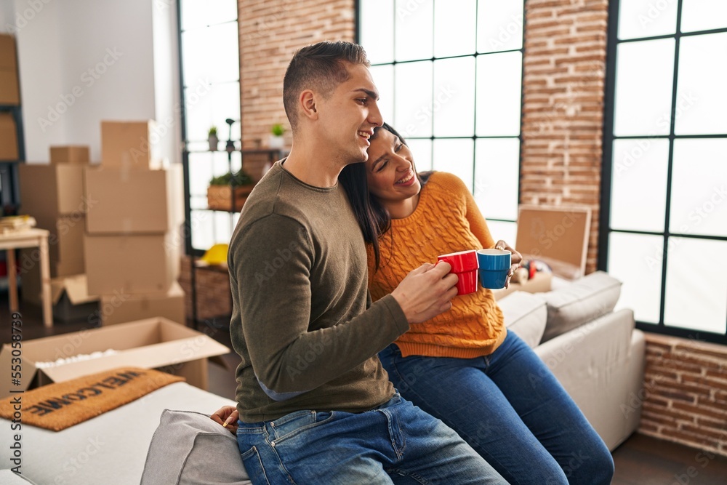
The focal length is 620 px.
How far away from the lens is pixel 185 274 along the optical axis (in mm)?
6066

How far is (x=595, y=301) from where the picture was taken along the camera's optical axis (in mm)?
2846

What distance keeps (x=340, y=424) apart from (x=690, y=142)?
116 inches

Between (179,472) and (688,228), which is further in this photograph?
(688,228)

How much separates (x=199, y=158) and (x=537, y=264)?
3.74 metres

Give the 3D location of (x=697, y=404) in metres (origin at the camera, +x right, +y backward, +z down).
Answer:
(1.76, -3.28, 0.85)

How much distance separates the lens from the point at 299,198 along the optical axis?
1254mm

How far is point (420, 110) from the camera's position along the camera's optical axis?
4.55 metres

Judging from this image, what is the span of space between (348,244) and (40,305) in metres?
5.81

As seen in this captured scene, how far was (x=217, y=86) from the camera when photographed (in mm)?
5824

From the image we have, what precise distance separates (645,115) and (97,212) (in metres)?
3.73

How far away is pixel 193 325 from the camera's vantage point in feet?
18.6

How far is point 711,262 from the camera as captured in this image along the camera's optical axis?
3.36 metres

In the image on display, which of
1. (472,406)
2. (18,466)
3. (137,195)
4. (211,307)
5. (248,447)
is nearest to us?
(248,447)

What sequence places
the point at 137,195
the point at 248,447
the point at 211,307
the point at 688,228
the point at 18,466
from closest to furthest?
1. the point at 248,447
2. the point at 18,466
3. the point at 688,228
4. the point at 137,195
5. the point at 211,307

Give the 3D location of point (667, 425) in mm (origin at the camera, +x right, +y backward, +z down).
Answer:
(1645, -3369, 989)

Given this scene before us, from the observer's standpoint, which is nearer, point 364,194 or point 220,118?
point 364,194

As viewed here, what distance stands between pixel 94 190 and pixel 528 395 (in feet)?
12.4

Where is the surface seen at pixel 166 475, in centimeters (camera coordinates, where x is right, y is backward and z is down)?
(-42, -133, 50)

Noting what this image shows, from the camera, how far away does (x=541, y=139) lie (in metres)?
3.80

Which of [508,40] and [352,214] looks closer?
[352,214]

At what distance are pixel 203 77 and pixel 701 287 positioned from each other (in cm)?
459

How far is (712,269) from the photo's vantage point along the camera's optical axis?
3363 millimetres
